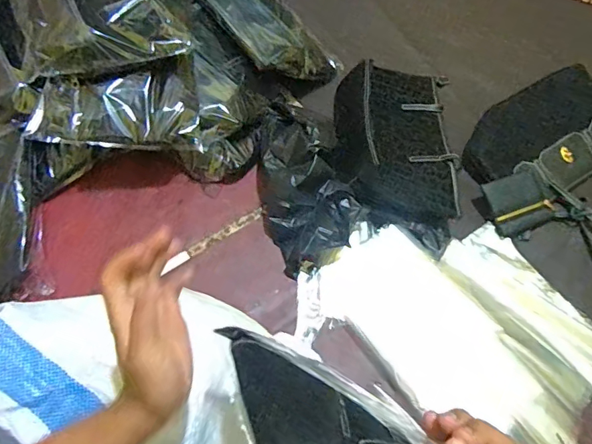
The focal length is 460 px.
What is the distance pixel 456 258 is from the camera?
2.808 ft

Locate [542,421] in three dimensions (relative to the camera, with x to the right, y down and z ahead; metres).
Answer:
(0.388, 0.312, 0.742)

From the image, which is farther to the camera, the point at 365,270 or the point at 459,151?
the point at 459,151

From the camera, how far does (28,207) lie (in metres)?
0.797

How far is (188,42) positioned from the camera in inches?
30.95

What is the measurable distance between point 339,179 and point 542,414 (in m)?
0.494

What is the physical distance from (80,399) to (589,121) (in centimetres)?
107.7

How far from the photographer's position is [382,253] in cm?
85.5

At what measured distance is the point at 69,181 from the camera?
0.844 metres

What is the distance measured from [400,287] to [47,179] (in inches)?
25.82

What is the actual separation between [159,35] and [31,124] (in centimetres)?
25.8

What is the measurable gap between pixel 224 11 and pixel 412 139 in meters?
0.476

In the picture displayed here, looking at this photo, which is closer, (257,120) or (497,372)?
(497,372)

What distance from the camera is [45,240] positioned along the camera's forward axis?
798 mm

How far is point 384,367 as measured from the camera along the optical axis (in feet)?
2.482

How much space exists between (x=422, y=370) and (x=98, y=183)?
673 mm

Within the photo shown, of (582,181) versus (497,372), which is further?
(582,181)

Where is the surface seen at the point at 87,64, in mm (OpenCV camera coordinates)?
(-345, -262, 760)

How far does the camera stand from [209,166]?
2.787ft

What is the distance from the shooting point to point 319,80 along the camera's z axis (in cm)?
100.0

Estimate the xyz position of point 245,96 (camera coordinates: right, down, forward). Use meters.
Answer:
(-0.097, -0.243, 0.883)
